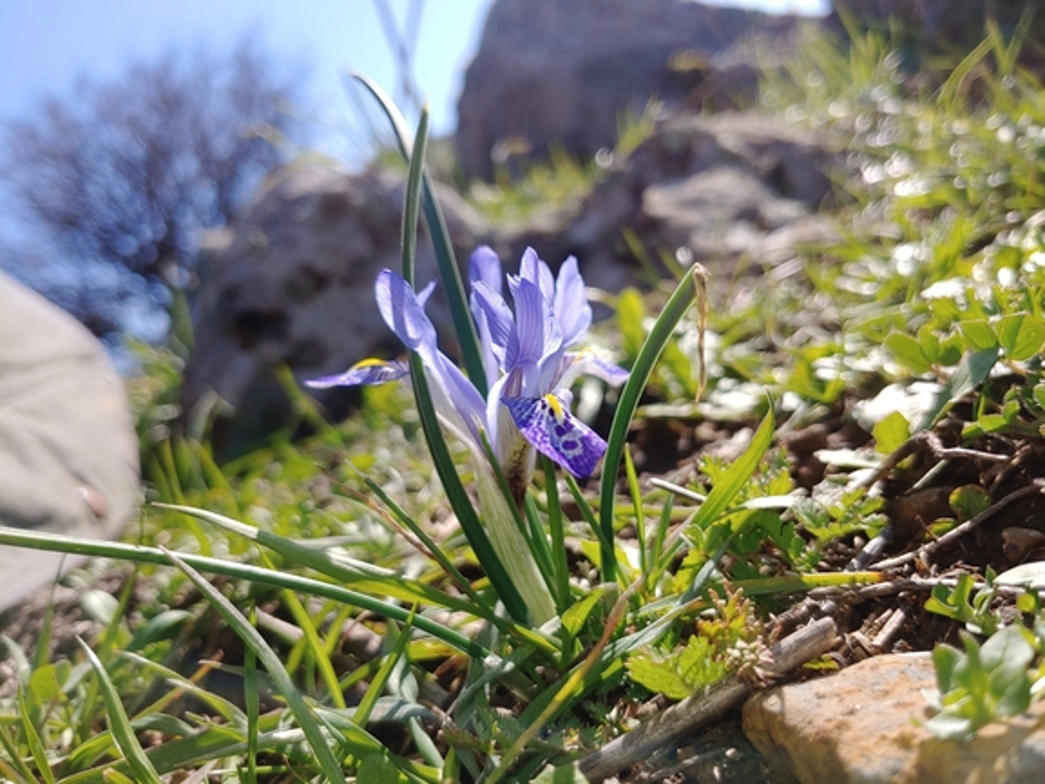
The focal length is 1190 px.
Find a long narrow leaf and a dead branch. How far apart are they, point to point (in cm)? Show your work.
Long narrow leaf: at (341, 565), depth ≈ 23.4 cm
Dead branch: at (707, 705), depth ≈ 22.5 cm
Gap across the image ≈ 7.5 cm
Depth gap = 23.4 - 22.5 = 0.9 cm
Straight-line distance = √(gap across the image² + depth gap²) = √(7.5² + 0.9²) = 7.6 cm
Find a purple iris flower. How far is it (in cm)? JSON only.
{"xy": [508, 363], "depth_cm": 23.2}
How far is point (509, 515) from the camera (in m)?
0.24
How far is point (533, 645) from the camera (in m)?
0.24
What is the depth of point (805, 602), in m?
0.24
